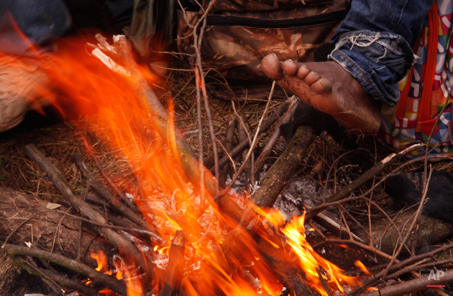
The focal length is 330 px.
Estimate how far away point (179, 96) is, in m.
0.880
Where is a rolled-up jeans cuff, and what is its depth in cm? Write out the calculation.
Pixel: (375, 62)
Edge pixels: (341, 37), (400, 79)
Span in the image = sqrt((400 - 341)^2 + (79 - 37)^2) = 72 px
True span ≈ 12.3 cm
Distance from the camera = focal length * true span / span in the image = 330 * 12.3 / 72 = 56.4 cm
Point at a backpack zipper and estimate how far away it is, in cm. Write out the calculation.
Pixel: (275, 23)
Edge pixels: (206, 23), (344, 16)
Span in the image = sqrt((344 - 206)^2 + (23 - 16)^2) = 138 px
True span ≈ 30.3 cm
Distance from the camera = focal length * true span / span in the image = 330 * 30.3 / 138 = 72.5 cm
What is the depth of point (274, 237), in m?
0.510
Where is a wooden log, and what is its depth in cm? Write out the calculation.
Pixel: (88, 210)
Edge pixels: (25, 146), (150, 272)
Span in the image = sqrt((150 - 25)^2 + (272 - 146)^2) = 177 px
True span ≈ 32.4 cm
Distance from the camera = focal length * true span / span in the image = 330 * 32.4 / 177 = 60.4 cm
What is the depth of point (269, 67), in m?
0.457
